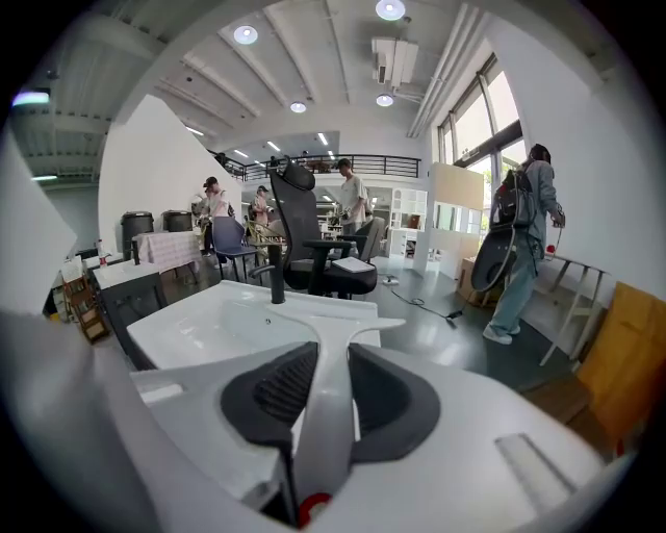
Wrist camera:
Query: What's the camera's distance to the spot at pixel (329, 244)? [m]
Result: 0.663
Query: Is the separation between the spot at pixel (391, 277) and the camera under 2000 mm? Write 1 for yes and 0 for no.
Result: 0
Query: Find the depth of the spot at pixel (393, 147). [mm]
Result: 4870
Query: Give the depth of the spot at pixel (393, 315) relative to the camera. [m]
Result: 1.383
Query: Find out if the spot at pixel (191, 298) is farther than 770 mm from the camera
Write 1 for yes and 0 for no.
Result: 0
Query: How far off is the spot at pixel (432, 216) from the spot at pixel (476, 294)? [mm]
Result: 1400
